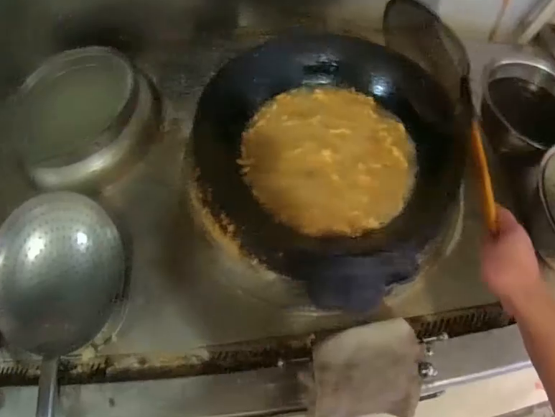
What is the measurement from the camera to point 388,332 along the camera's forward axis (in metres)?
0.601

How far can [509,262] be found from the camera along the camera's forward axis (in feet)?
1.418

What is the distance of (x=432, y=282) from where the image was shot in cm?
74.7

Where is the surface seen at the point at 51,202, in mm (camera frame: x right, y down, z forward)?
(-434, -19, 767)

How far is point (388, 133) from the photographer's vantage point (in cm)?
77.9

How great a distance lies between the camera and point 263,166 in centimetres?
75.8

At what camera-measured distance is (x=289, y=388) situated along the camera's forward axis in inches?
25.17

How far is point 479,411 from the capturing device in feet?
4.190

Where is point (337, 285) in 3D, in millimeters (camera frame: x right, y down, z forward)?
(98, 125, 707)

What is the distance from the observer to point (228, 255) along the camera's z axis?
0.729m

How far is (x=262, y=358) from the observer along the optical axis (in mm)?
671
